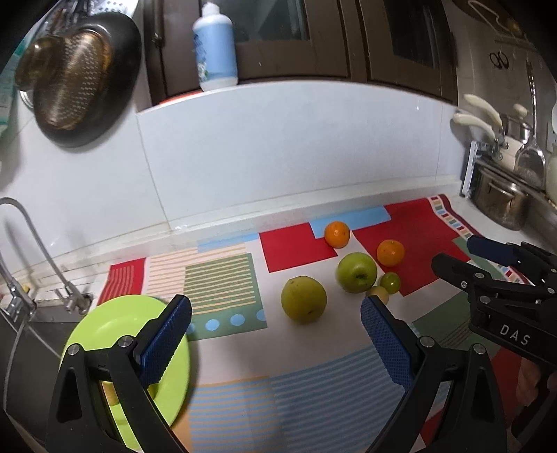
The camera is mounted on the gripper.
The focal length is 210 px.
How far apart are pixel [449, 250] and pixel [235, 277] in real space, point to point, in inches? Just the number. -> 14.0
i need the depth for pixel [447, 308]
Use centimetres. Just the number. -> 19.7
